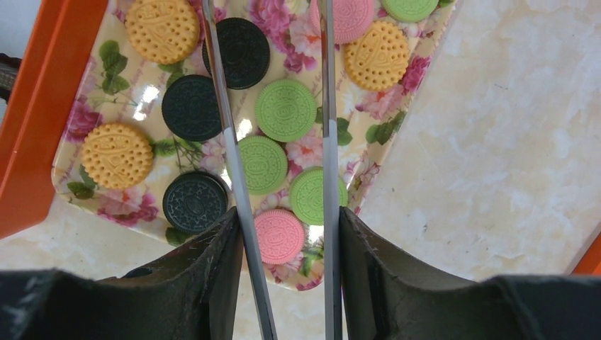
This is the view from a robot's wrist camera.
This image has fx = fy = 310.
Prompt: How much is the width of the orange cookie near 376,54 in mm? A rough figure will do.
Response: about 48 millimeters

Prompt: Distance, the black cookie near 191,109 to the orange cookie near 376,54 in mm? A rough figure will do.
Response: about 136 millimeters

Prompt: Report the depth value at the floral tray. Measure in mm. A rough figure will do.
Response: about 220 millimeters

